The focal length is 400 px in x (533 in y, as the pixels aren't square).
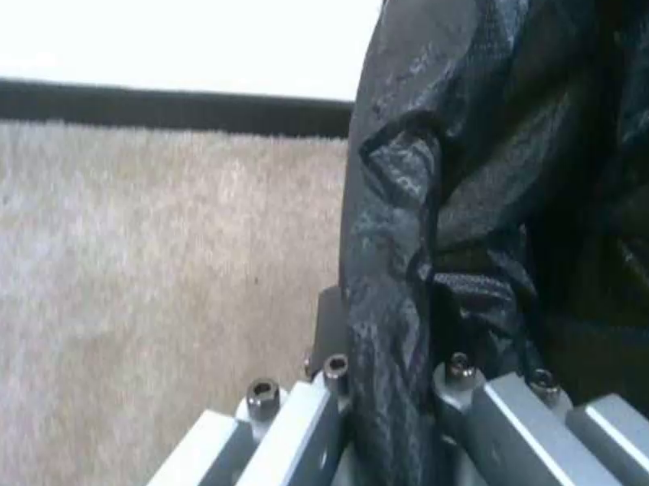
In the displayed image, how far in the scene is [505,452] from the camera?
0.079 m

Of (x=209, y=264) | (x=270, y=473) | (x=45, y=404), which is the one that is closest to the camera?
(x=270, y=473)

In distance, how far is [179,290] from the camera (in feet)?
1.651

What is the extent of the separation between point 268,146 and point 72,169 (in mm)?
269

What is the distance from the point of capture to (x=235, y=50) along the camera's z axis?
1.721 feet

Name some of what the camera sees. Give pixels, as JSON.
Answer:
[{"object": "black film", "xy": [528, 152]}]

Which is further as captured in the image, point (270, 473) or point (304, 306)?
point (304, 306)

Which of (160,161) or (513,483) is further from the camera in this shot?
(160,161)

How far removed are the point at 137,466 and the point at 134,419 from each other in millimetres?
38

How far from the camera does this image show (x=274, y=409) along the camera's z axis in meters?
0.098

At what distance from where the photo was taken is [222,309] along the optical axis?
498 millimetres

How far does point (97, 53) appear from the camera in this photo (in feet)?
1.691

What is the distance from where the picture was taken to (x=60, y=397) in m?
0.436

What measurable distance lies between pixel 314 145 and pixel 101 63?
11.67 inches

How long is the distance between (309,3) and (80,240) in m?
0.365

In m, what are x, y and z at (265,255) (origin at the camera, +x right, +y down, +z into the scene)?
(-0.078, 0.013, 0.536)

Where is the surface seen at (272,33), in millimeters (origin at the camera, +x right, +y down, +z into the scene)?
(-66, -201, 510)

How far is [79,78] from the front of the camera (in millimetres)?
542
